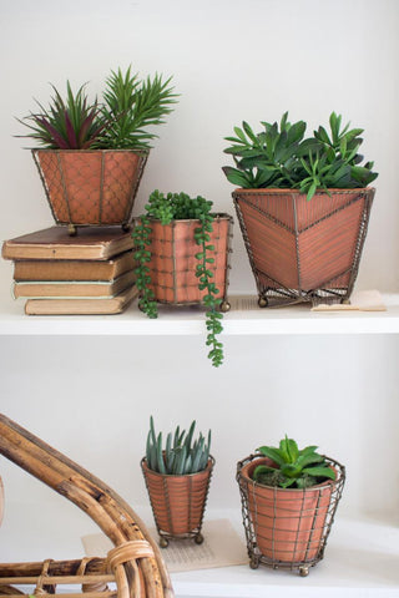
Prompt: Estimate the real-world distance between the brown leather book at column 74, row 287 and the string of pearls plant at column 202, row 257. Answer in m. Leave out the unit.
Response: 0.18

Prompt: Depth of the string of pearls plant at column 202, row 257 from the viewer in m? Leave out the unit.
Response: 1.51

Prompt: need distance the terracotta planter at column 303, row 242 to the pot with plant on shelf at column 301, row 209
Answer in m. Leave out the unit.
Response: 0.05

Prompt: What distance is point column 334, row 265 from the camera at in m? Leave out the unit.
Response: 1.56

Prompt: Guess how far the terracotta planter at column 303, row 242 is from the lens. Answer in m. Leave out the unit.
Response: 1.53

